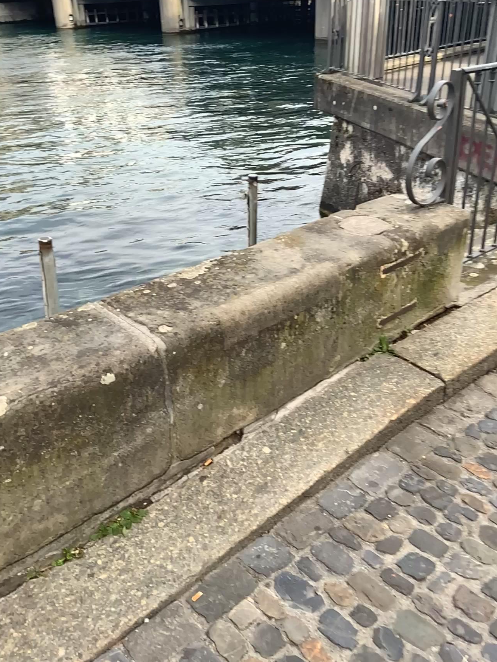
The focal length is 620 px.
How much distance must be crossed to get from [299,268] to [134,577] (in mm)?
1168

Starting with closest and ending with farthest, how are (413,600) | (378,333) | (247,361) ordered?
1. (413,600)
2. (247,361)
3. (378,333)

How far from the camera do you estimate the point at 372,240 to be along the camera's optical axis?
254 centimetres

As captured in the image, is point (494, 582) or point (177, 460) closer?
point (494, 582)

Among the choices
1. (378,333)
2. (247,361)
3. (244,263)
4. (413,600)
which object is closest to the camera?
(413,600)

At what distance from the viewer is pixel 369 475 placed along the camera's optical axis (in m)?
2.13

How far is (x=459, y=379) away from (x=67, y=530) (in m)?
1.54

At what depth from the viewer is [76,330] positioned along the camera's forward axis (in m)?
1.90

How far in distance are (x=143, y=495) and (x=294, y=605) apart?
23.7 inches

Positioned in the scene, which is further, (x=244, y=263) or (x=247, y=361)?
(x=244, y=263)

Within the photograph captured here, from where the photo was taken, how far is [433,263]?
2582mm

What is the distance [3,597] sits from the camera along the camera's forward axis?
175 centimetres

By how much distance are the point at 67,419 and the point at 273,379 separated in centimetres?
80

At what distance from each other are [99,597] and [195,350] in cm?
75

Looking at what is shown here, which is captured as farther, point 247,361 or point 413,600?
point 247,361

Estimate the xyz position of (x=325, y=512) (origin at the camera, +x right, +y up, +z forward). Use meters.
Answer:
(0.25, -0.58, 2.00)

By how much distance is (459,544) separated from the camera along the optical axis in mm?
1850

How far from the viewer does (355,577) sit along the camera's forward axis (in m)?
1.78

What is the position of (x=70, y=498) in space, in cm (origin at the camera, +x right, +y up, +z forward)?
(-53, -49, 185)

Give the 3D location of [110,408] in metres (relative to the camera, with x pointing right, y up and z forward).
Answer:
(-0.40, -0.22, 1.79)

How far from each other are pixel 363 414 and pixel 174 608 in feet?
3.22

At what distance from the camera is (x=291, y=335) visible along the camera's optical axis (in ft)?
7.32

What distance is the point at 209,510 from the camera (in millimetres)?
1971
